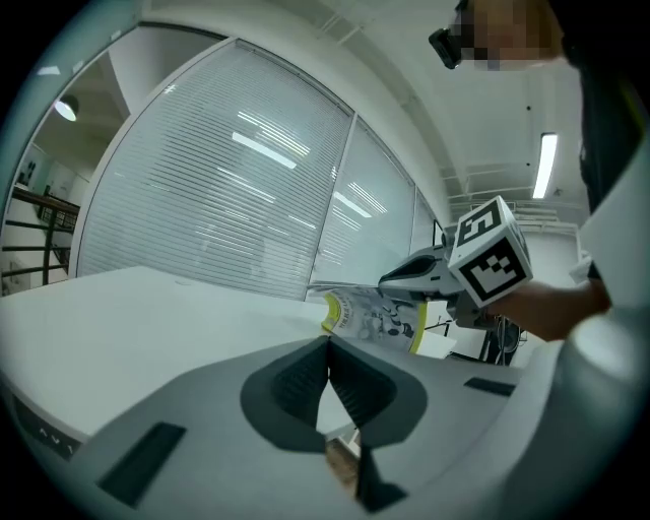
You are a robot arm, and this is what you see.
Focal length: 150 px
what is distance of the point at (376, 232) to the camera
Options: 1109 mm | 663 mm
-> 1109 mm
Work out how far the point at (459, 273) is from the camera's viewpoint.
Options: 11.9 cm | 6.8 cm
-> 11.9 cm
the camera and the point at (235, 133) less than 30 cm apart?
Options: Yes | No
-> No
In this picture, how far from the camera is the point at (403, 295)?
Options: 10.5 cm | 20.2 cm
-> 20.2 cm
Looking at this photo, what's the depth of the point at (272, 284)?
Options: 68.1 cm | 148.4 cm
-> 68.1 cm
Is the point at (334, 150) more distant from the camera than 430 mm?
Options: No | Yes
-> Yes
